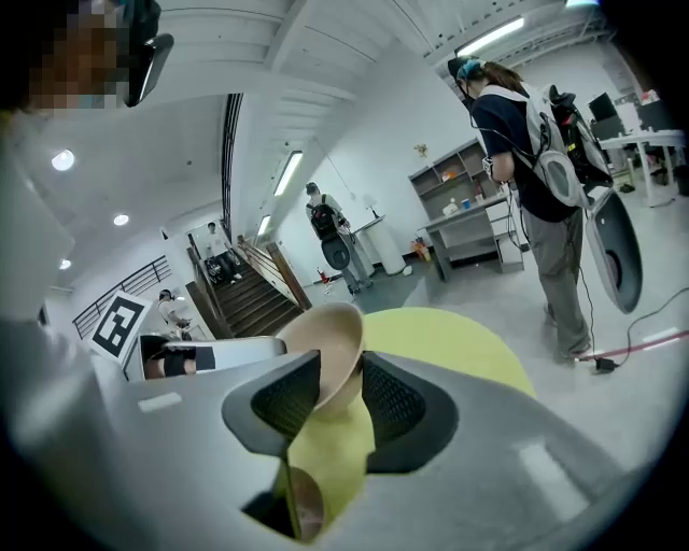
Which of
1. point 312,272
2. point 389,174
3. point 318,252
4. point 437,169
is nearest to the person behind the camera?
point 437,169

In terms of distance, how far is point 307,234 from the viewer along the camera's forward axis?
12.616 feet

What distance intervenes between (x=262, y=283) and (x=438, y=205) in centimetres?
354.7

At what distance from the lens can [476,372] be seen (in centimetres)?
16.8

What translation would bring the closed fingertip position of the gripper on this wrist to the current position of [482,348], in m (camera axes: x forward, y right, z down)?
(0.090, 0.232, 0.068)

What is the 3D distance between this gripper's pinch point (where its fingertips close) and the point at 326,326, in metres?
0.041

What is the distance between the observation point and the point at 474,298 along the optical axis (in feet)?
3.865

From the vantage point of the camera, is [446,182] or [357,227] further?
[357,227]

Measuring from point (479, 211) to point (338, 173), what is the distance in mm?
2074

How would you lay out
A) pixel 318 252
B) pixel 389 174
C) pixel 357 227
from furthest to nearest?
pixel 318 252 → pixel 357 227 → pixel 389 174

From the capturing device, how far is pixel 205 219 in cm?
537.3

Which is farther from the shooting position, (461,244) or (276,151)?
(276,151)

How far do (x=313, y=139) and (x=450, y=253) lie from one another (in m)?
2.787

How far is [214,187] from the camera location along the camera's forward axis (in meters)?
4.860

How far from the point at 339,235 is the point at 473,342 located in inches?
71.65

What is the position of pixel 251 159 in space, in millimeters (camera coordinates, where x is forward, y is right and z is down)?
(1916, -1307, -1631)

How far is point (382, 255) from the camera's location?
2027 mm

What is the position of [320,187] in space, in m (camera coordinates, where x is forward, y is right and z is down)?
(2.819, -0.391, -1.565)

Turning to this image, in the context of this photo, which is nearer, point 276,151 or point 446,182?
point 446,182

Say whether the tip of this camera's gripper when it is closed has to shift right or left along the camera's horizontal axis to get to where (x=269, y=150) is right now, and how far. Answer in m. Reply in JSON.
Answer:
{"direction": "left", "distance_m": 1.087}

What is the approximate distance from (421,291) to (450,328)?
1.297m

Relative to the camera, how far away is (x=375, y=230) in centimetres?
194.3

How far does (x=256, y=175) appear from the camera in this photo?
2380 millimetres

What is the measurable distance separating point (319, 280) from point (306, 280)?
725mm

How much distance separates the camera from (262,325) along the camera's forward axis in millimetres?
2459

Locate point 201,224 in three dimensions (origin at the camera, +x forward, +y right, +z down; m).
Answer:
(5.361, -5.741, -1.957)

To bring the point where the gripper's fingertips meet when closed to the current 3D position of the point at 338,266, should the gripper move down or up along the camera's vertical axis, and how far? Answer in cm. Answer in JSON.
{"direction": "up", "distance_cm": 12.0}
